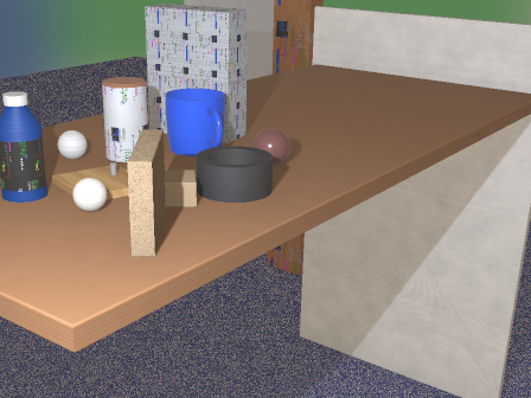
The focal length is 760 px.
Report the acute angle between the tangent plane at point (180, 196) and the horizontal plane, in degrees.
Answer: 90
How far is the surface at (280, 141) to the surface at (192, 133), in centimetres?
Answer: 14.6
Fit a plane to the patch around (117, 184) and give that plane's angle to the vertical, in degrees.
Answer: 89
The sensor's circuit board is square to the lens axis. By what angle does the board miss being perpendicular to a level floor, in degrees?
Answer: 19
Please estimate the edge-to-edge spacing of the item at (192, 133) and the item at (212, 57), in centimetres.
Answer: 0.9
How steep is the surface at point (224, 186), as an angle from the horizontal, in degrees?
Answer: 90
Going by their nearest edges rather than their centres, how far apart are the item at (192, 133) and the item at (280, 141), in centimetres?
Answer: 4.9
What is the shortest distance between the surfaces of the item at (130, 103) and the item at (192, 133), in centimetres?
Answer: 3.8
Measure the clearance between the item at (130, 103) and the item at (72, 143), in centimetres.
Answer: 2.9
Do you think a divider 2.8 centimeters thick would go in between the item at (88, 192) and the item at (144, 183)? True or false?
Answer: true
